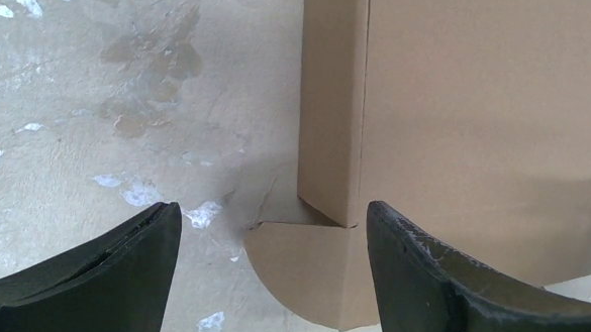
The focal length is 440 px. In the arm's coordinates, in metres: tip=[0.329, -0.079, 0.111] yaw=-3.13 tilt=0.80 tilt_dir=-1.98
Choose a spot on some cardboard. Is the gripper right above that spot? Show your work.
Cardboard: at (497, 2)
Where the gripper would land: (208, 164)
Gap right in the image ≈ 0.137 m
Gap up in the image ≈ 0.087 m
Image right, in the arm's axes = (cos(yaw), sin(yaw)) = (cos(-3.13), sin(-3.13)) = (-1.000, -0.012)
Image up, in the arm's axes = (-sin(yaw), cos(yaw)) = (0.012, -1.000)
Move = gap right × image right + gap up × image up = 0.137 × (-1.000, -0.012) + 0.087 × (0.012, -1.000) = (-0.136, -0.089) m
Target = tip + move = (0.329, -0.079) + (-0.136, -0.089) = (0.193, -0.168) m
Distance to move = √((-0.136)² + (-0.089)²) = 0.163 m
Lined up (within 0.02 m)? 0.163 ≥ 0.02, so no
